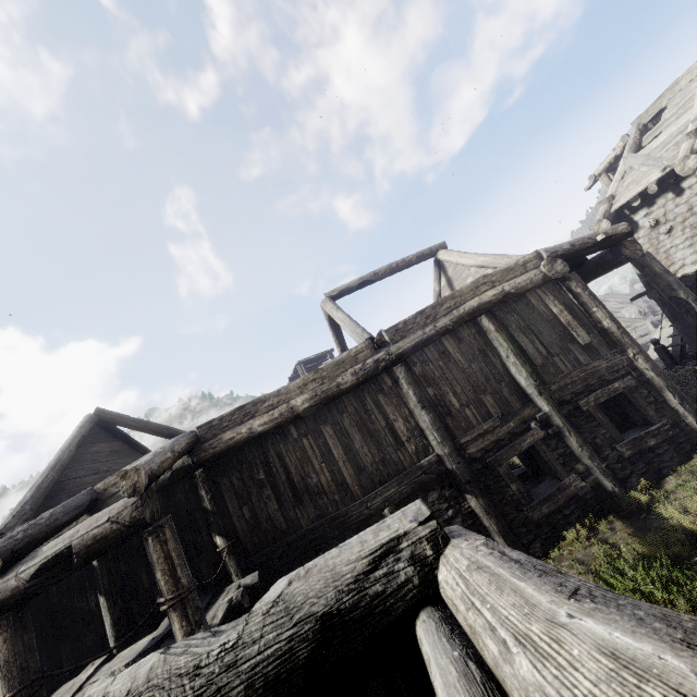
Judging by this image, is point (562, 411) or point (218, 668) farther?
point (562, 411)

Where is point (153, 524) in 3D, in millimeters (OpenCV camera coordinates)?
(-2879, 2590, 5133)

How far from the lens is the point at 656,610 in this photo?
71 cm

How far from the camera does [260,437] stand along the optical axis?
7.53m

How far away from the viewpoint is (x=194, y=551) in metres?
6.96

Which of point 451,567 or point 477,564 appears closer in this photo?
point 477,564

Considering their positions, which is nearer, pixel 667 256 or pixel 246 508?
pixel 246 508

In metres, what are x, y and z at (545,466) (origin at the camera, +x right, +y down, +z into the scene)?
(4.25, 2.55, 7.54)

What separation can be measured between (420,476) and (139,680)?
6054 millimetres

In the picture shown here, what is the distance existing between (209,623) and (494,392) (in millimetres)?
6785

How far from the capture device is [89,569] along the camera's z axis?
6918 mm

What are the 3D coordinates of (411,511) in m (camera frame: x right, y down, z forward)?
(0.39, 1.03, 2.20)

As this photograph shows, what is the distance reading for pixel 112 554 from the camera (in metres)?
6.95

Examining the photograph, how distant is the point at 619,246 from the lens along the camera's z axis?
346 inches

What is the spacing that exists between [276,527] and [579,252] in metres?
9.41

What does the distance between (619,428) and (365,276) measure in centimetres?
912

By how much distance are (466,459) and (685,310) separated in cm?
648

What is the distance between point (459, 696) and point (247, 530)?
694 centimetres

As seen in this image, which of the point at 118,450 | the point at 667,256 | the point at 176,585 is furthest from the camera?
the point at 118,450

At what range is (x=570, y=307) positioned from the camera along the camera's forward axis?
8219 mm

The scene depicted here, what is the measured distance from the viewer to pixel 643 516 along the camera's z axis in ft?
21.2

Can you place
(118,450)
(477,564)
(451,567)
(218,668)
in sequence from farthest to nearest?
1. (118,450)
2. (218,668)
3. (451,567)
4. (477,564)

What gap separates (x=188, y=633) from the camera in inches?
185
